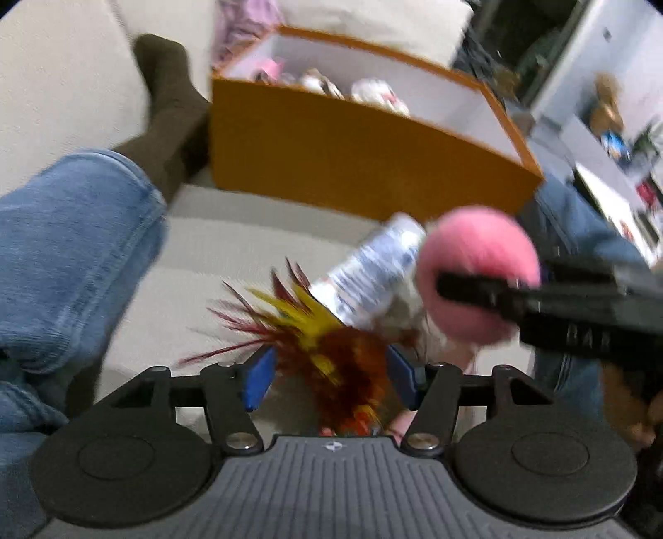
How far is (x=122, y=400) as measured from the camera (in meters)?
0.068

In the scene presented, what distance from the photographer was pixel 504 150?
29.1cm

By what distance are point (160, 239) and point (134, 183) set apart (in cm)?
5.0

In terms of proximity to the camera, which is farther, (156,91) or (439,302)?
(156,91)

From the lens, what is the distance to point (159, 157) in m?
0.222

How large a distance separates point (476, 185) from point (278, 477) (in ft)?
0.823

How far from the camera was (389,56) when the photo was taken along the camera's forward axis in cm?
31.4

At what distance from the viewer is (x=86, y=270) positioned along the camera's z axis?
125 millimetres

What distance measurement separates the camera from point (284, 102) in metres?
0.192

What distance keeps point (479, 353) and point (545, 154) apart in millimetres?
2168

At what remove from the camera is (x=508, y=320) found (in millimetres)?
130

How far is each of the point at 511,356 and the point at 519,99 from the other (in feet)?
10.256

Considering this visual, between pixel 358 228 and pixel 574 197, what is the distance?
12.16 inches

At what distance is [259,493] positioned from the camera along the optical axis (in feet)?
0.147

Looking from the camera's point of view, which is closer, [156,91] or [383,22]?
[156,91]

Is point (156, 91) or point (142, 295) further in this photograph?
point (156, 91)

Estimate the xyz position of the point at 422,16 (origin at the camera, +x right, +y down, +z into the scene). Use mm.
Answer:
(181, -525, 441)

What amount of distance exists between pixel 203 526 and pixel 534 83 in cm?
343.7

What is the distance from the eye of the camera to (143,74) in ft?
0.860

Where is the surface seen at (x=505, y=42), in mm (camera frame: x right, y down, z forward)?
(1894, -2569, 2262)

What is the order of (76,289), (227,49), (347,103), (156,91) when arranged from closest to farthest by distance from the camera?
1. (76,289)
2. (347,103)
3. (156,91)
4. (227,49)

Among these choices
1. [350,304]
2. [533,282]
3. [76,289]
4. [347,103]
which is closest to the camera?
[76,289]

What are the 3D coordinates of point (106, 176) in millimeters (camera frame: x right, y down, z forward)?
(-149, -66, 155)
